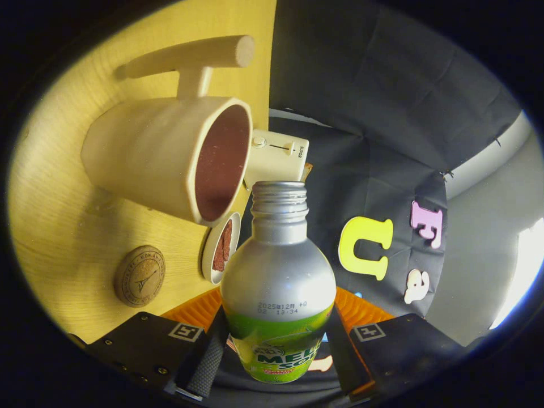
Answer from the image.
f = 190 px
Would you say the cork coaster near (139, 276) lies more than 270 millimeters from where the camera is? Write 1 for yes and 0 for no.
Answer: 0
Along the viewing direction, how far away is the bottle near (277, 266)? Use millimeters. Roughly is fine.
Answer: Roughly 82 millimeters.
Can you measure the cork coaster near (139, 276) to the bottle near (277, 266)? Use millimeters. Roughly is fine.
Answer: Roughly 177 millimeters.
The surface at (356, 93) or the cup near (157, 153): which one is farther away from the camera?
Answer: The surface at (356, 93).
What's the distance to the surface at (391, 185) from the camera position? Use millimeters. Roughly is fine.
Answer: Roughly 862 millimeters.
What's farther from the viewpoint: the surface at (185, 249) or the surface at (293, 146)?
Answer: The surface at (293, 146).
Is the surface at (157, 307) further back in the scene than the surface at (306, 312)? Write 1 for yes and 0 for no.
Answer: 1
Where along the depth axis is the surface at (311, 263), counting from the camera? Use millimeters. Roughly is fine.
Answer: Roughly 87 millimeters.
